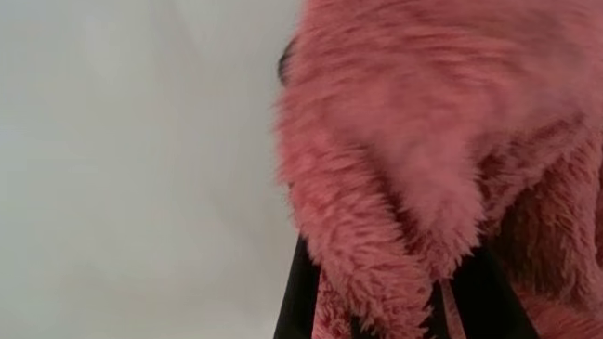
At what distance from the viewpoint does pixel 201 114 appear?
0.569 feet

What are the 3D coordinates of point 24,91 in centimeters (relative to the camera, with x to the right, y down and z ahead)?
(-8.0, -2.3, 17.9)

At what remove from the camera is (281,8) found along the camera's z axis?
0.157 m

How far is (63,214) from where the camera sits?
18.5 centimetres

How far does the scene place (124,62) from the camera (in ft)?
0.572

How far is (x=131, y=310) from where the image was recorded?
190 millimetres

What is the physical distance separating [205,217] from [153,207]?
0.016 metres

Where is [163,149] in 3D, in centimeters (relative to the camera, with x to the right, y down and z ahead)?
(-4.0, -0.6, 17.9)

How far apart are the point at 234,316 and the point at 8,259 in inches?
2.78

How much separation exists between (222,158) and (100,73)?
0.139ft

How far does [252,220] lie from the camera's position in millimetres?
179

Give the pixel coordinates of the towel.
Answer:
(519, 58)

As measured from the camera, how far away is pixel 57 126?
18.1 cm

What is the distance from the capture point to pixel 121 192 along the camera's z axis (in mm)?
184

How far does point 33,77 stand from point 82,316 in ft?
0.243
